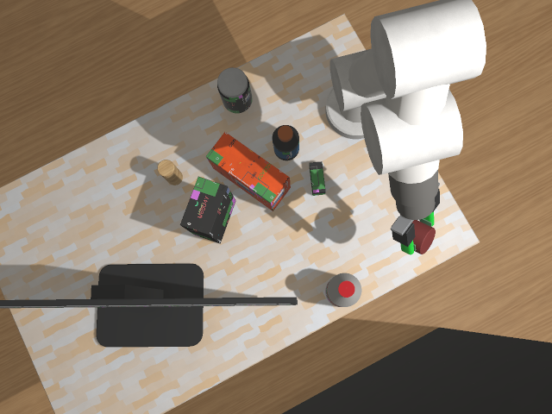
- Please report the distance between the lens and the jar @ <235, 90>. Measure in centimetres. Reply in plain English.
- Roughly 117.8 cm.
- Checking: how far is pixel <78, 324> from my camera right now, in centimetres? Reply in plain English.
- Depth: 121.8 cm.
- Of pixel <426, 191> and the box @ <316, 178>, which has the smaller depth? Reply in plain English.
- That would be pixel <426, 191>.
- Find the depth of the bottle @ <285, 142>. Measure in centimetres. Reply in plain English.
- About 116.6 cm.
- Give the range difference of pixel <219, 237> relative to pixel <397, 65>. Measure in centimetres. Reply in plain English.
- Close to 54.3 cm.
- Which object lies further away from the lens, pixel <251, 178> or pixel <455, 306>? Reply in plain English.
- Probably pixel <455, 306>.
- Find the distance between pixel <272, 187> and the camera. Measure in centimetres. Reply in plain English.
- That's 114.5 cm.
